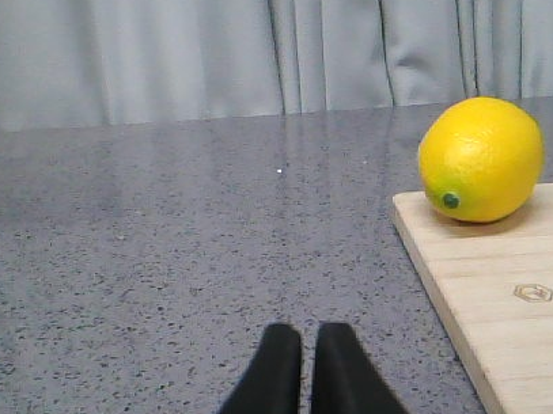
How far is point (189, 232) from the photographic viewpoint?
439 millimetres

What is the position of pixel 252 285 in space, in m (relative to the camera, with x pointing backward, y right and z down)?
(-0.365, -0.013, 0.043)

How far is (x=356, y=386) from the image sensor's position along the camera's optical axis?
92 mm

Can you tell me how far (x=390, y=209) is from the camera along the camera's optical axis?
45.1 centimetres

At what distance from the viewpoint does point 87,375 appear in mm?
301

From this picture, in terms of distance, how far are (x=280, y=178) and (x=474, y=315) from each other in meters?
0.269

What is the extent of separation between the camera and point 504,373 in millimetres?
245

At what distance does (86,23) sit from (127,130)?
120 millimetres

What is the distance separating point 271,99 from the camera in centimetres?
72.9

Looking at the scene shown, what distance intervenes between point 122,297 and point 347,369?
0.284 m

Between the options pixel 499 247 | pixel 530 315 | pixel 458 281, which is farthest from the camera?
pixel 499 247

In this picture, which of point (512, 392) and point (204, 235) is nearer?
point (512, 392)

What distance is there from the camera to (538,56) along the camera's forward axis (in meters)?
0.724

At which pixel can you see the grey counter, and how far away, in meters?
[120,276], 0.388 meters

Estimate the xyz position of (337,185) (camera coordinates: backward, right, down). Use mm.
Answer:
(-505, 46, -17)

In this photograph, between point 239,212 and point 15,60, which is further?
point 15,60

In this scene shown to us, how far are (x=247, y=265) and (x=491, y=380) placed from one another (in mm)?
176

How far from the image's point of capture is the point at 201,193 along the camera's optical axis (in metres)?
0.509
